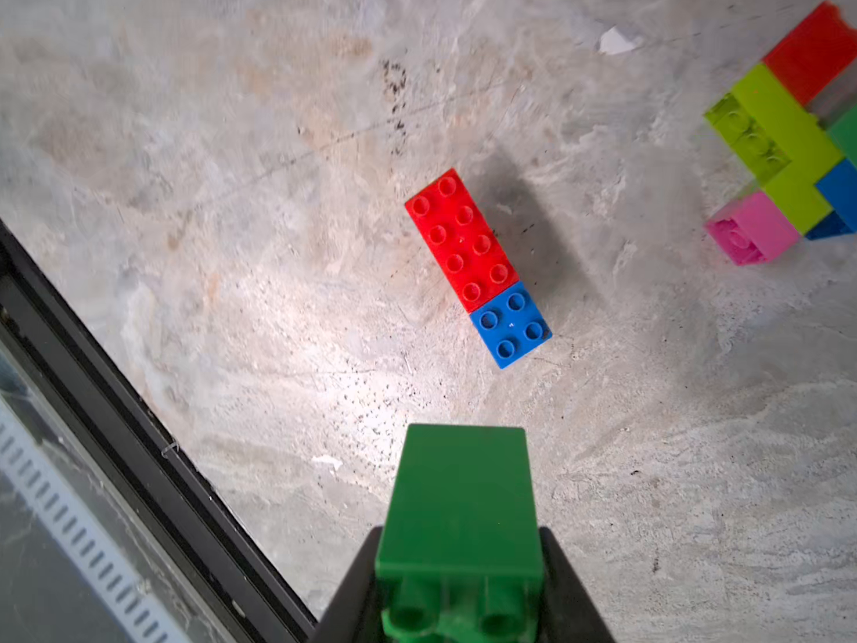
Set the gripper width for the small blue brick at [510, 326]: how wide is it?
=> ~31 mm
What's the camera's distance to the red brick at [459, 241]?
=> ~205 mm
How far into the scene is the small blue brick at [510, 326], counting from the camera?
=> ~203 mm
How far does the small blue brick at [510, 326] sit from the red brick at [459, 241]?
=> ~49 mm
